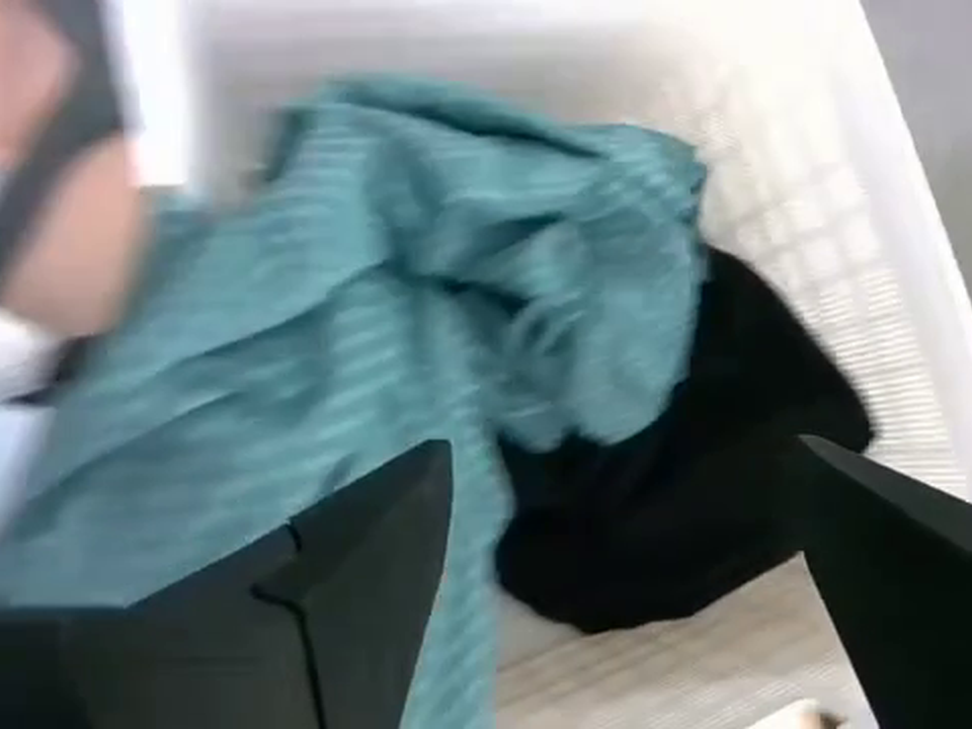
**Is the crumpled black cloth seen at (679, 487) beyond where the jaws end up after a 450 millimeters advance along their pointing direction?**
no

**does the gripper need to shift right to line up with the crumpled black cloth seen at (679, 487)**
yes

